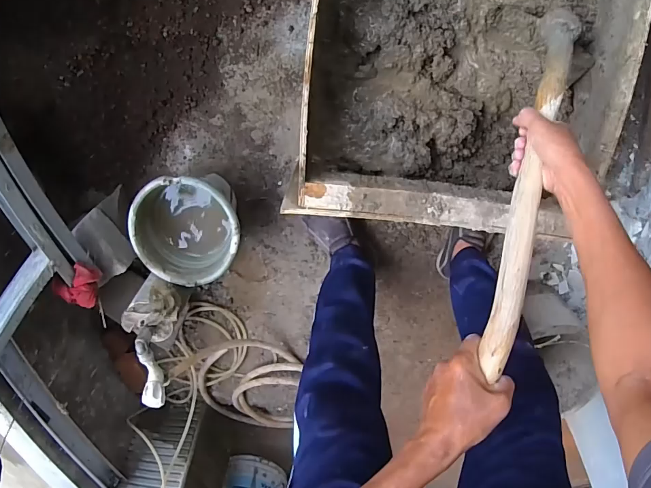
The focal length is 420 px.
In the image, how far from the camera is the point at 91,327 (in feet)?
3.552

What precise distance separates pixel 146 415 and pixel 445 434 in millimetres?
1173

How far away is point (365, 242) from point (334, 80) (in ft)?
1.374

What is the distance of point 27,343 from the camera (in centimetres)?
81.1

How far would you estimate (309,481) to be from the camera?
50.1cm

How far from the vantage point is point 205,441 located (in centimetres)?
120.3

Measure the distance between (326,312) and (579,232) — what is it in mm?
486

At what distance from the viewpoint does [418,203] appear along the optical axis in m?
0.611

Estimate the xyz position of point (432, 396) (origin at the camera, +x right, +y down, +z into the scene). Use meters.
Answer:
(0.107, 0.153, 0.391)

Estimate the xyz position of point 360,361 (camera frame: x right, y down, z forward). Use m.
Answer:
(0.056, 0.193, 0.670)

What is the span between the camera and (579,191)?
390mm

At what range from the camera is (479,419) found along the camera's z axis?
35.0 centimetres

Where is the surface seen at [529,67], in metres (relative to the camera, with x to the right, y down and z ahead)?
(0.330, -0.319, 0.610)

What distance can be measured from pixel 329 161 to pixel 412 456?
0.508 meters

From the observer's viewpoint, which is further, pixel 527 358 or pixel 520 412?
pixel 527 358

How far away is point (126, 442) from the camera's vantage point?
1.121 metres

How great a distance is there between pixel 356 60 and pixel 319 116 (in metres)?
0.115

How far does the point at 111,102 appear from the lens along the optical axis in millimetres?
805

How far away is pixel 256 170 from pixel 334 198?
36.0 centimetres
